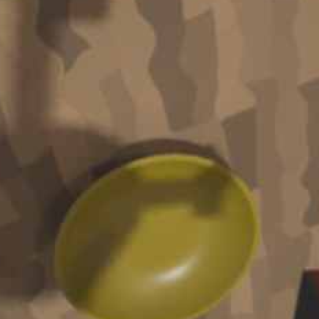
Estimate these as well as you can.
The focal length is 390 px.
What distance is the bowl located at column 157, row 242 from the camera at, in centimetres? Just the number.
22.6
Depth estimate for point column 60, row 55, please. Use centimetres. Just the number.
17.6
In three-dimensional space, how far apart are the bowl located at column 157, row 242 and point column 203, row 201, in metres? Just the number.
0.036
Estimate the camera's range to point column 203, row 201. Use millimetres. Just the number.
221
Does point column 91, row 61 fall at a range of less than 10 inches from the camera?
yep
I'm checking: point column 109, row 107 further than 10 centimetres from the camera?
yep
